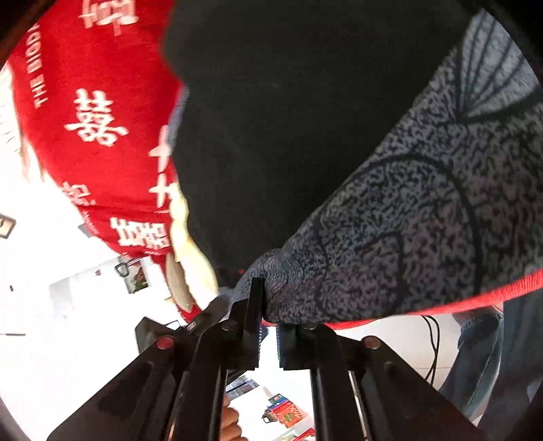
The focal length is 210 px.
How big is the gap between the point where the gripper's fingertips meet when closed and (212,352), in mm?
70

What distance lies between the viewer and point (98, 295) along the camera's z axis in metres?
2.873

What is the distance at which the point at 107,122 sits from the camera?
34.3 cm

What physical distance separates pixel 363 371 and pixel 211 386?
51 millimetres

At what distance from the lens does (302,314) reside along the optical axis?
8.0 centimetres

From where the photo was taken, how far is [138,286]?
292.7 cm

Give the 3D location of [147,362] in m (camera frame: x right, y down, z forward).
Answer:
(-0.042, 0.046, 0.053)

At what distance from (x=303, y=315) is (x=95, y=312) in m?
4.476

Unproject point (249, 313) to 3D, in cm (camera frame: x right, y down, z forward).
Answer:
(-0.8, 3.7, 8.7)

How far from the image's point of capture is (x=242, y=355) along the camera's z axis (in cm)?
6.8

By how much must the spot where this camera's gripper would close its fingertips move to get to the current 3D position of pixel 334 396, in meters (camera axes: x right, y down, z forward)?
(0.018, 0.009, -0.087)

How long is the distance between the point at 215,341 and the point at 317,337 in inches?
1.50

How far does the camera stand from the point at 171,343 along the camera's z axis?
2.58 inches

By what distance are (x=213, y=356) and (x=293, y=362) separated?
2.8 centimetres

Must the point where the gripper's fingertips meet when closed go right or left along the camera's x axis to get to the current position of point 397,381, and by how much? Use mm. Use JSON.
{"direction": "right", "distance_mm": 41}

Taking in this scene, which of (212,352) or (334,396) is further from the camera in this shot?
(212,352)

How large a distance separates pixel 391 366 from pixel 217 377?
58 millimetres

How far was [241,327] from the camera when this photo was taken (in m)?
0.081

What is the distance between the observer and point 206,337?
0.071 metres

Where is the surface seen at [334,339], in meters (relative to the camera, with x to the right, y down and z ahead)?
(0.024, 0.039, 0.066)

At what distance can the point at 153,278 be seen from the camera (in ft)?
9.697
